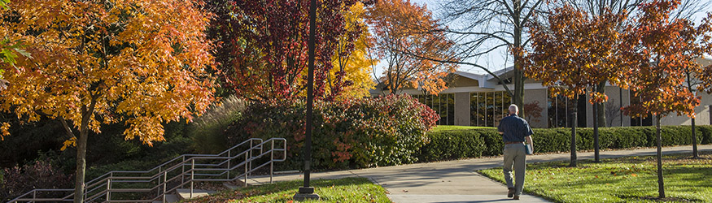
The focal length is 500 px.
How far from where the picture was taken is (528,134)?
781 cm

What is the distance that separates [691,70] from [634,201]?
1006cm

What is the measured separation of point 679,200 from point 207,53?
8020 millimetres

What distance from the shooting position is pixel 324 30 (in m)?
15.1

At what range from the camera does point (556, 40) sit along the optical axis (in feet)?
39.7

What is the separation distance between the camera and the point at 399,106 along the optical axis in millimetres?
13672

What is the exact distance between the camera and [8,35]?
7.43m

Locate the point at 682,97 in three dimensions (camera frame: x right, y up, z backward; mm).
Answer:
(5152, 58, -7875)

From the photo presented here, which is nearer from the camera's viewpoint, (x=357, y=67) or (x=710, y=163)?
(x=710, y=163)

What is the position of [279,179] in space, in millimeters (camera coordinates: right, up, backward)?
(-1611, -1654, -10508)

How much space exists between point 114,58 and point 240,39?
32.1ft

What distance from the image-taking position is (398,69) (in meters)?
26.0

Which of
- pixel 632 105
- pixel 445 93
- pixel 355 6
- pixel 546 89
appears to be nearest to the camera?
pixel 632 105

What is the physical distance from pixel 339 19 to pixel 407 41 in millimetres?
11367

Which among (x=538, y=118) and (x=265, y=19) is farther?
(x=538, y=118)

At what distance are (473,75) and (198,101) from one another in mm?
25114

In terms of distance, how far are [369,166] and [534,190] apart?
194 inches

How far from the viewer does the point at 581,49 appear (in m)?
11.7

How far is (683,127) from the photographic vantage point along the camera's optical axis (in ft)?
73.4

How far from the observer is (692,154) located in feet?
55.0

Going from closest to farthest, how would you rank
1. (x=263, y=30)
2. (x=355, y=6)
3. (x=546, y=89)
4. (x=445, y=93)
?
(x=263, y=30), (x=355, y=6), (x=546, y=89), (x=445, y=93)

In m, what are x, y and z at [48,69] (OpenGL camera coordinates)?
(-4.75, 0.50, -7.71)

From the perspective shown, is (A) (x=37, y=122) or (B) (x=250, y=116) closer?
(B) (x=250, y=116)
